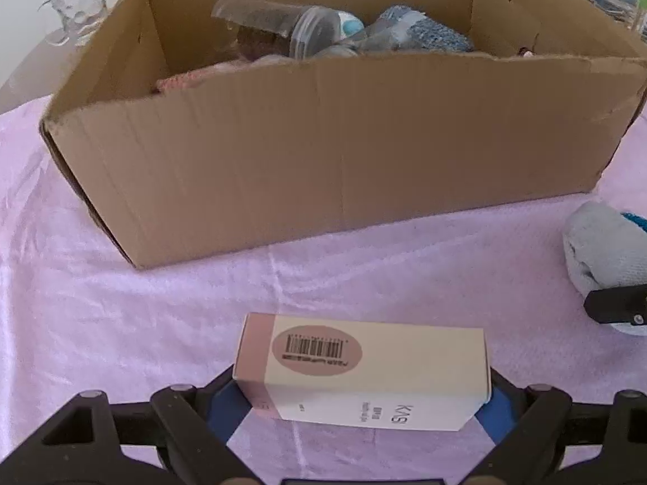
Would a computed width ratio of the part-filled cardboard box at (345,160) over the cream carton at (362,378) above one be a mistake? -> No
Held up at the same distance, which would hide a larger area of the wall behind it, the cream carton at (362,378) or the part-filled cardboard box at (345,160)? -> The part-filled cardboard box
